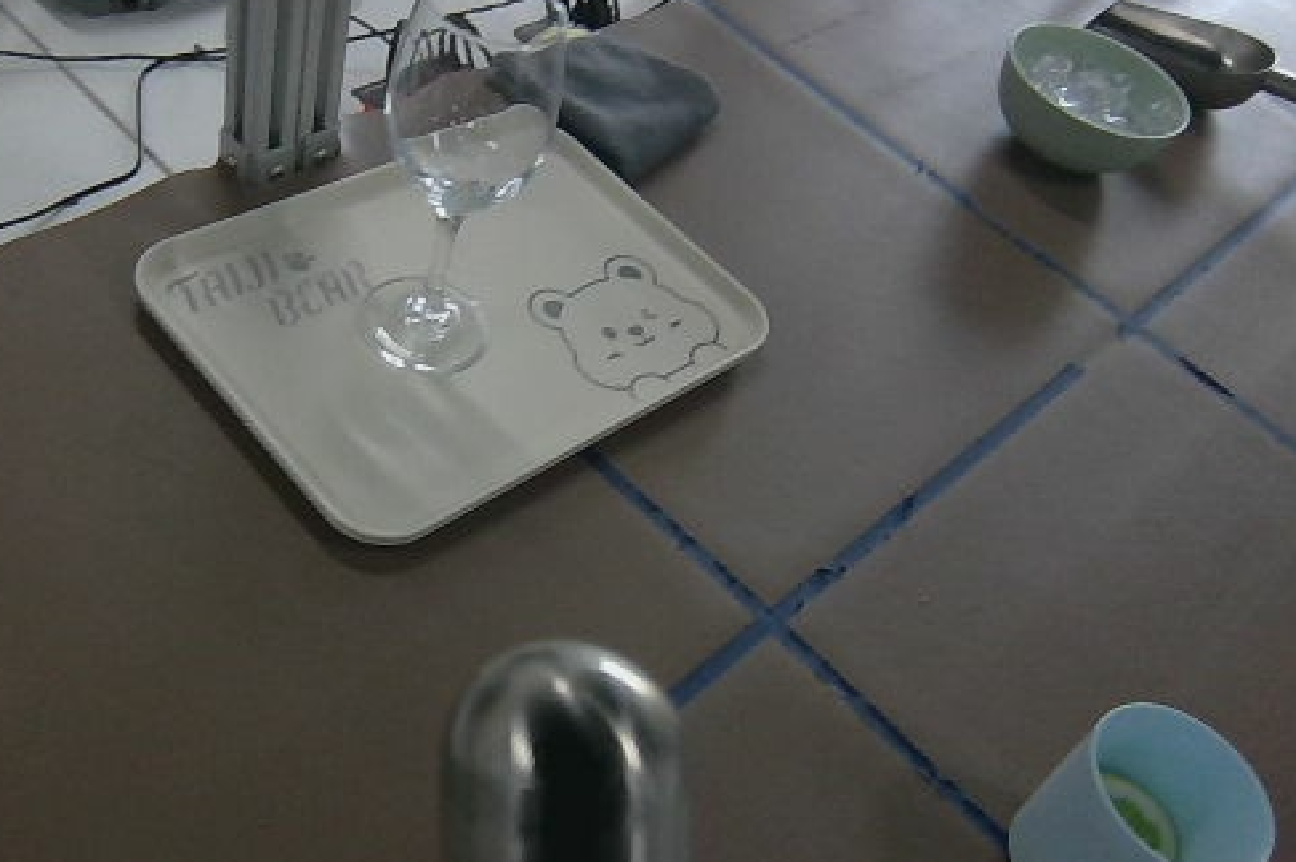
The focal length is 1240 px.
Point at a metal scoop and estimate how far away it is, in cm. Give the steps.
Position in the image: (1220, 65)
Endpoints: (1195, 106), (1216, 26)
Span in pixels = sqrt((1216 - 1195)^2 + (106 - 26)^2) = 83 px
Real span: about 6.3 cm
Depth = focal length * real span / span in pixels = 1240 * 6.3 / 83 = 94.1 cm
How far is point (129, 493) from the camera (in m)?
0.503
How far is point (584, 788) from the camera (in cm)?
10.3
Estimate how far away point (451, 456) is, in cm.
56.5
